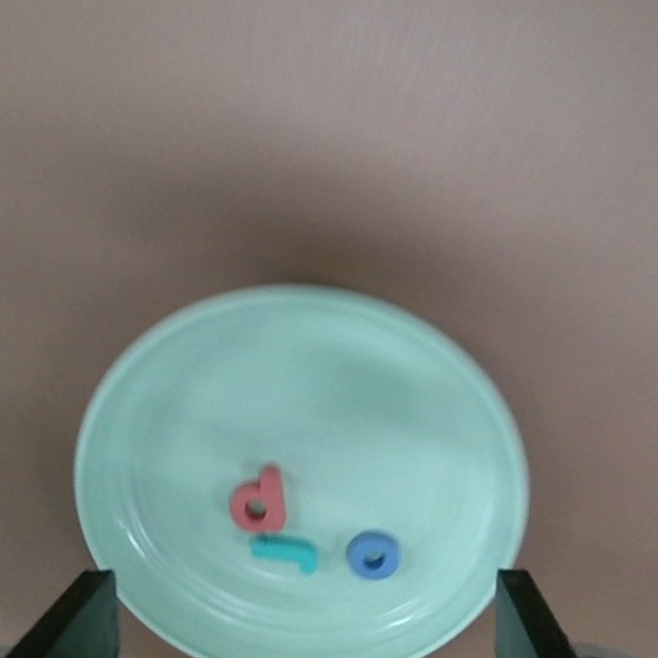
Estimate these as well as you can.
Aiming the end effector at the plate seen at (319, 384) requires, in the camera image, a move up.
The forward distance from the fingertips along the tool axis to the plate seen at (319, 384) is 12.4 cm.
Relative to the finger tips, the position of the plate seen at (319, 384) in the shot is higher.
